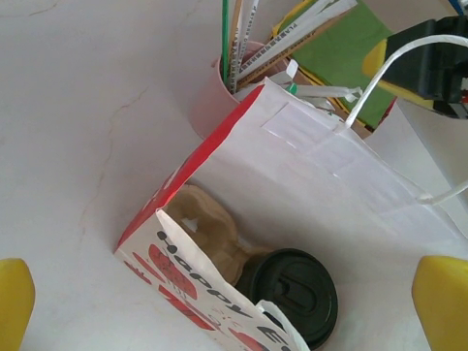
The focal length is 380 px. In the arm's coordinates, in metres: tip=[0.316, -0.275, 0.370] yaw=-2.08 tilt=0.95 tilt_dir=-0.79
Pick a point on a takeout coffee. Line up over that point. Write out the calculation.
Takeout coffee: at (291, 291)
Going straight down, the gripper lands at: (100, 310)
Error right in the image: about 0.151 m
Error up in the image: about 0.013 m
Image right, in the arm's axes = (cos(yaw), sin(yaw)) = (cos(-2.08), sin(-2.08)) = (-0.487, -0.873)
Image up, in the arm's axes = (-sin(yaw), cos(yaw)) = (0.873, -0.487)
Move = error right * image right + error up * image up = 0.151 * (-0.487, -0.873) + 0.013 * (0.873, -0.487) = (-0.062, -0.138) m
Target = tip + move = (0.316, -0.275) + (-0.062, -0.138) = (0.254, -0.413) m
Distance to move = sqrt((-0.062)^2 + (-0.138)^2) = 0.151 m
Lined up before moving (within 0.02 m)? 0.151 >= 0.02, so no
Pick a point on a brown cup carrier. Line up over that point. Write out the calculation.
Brown cup carrier: at (207, 228)
Going straight down, the gripper lands at: (100, 310)
Error right in the image: about 0.108 m
Error up in the image: about 0.087 m
Image right, in the arm's axes = (cos(yaw), sin(yaw)) = (cos(-2.08), sin(-2.08)) = (-0.487, -0.873)
Image up, in the arm's axes = (-sin(yaw), cos(yaw)) = (0.873, -0.487)
Move = error right * image right + error up * image up = 0.108 * (-0.487, -0.873) + 0.087 * (0.873, -0.487) = (0.023, -0.137) m
Target = tip + move = (0.316, -0.275) + (0.023, -0.137) = (0.339, -0.412) m
Distance to move = sqrt(0.023^2 + (-0.137)^2) = 0.139 m
Lined up before moving (within 0.02 m)? 0.139 >= 0.02, so no
